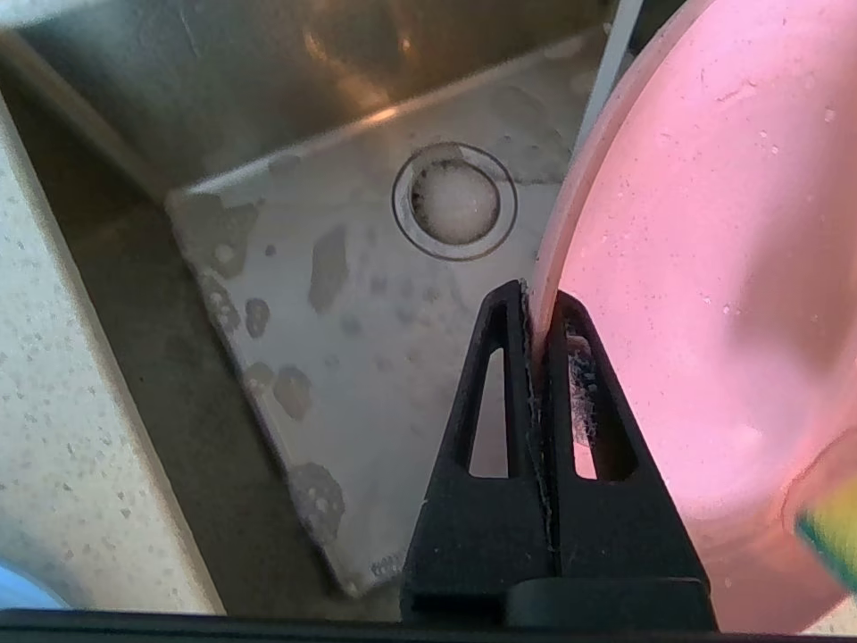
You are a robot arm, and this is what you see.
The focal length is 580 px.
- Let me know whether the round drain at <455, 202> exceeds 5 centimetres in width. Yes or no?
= Yes.
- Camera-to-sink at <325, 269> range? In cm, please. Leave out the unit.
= 51.5
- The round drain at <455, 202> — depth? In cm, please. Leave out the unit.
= 54.9
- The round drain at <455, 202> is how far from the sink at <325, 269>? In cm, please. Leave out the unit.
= 13.7
